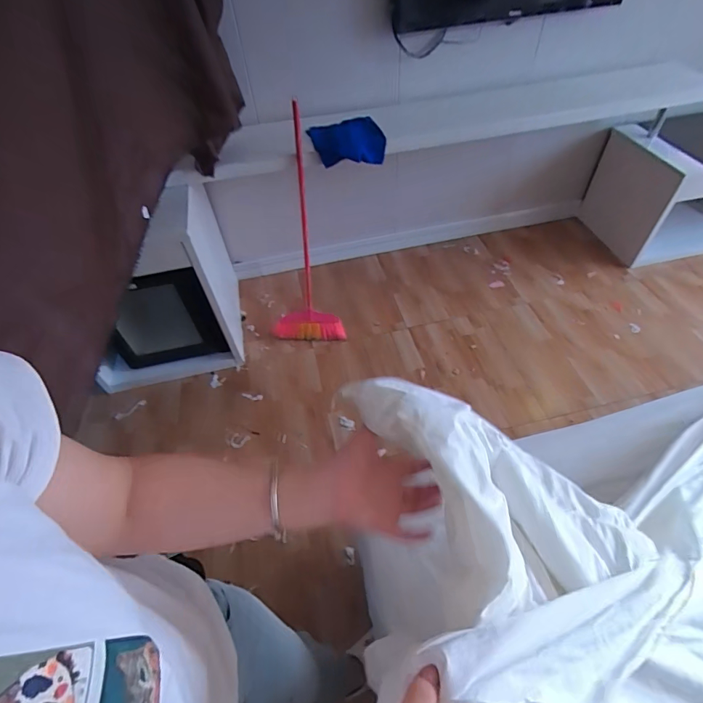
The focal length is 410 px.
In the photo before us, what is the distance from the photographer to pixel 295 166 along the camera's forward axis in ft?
4.480

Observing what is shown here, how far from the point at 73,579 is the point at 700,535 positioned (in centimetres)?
94.3

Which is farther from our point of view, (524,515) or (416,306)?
(416,306)

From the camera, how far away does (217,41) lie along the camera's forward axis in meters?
1.164

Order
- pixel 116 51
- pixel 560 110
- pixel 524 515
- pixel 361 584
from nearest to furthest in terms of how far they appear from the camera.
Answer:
pixel 524 515
pixel 116 51
pixel 361 584
pixel 560 110

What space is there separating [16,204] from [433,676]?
953mm

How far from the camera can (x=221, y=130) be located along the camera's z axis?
1.168 metres

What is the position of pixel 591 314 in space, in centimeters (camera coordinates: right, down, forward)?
(106.1, -16.5, 179.8)

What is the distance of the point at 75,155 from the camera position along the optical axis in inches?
27.74

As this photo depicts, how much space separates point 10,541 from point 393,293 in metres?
1.786

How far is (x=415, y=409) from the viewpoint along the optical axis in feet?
1.336

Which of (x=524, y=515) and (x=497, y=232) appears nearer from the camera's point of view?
(x=524, y=515)

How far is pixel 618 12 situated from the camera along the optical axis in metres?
1.580

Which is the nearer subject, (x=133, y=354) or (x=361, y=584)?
(x=361, y=584)

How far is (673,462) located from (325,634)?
0.943 meters

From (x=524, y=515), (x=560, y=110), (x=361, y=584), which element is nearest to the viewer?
(x=524, y=515)

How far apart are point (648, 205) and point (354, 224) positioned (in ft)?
4.513

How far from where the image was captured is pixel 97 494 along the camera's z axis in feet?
1.134

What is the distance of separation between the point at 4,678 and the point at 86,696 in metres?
0.043

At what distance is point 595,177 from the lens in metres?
1.984

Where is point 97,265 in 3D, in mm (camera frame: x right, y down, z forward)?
(-549, -186, 879)

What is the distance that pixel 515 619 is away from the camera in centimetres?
36.8

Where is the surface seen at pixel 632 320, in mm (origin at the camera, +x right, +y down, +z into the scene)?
(1225, -135, 1775)
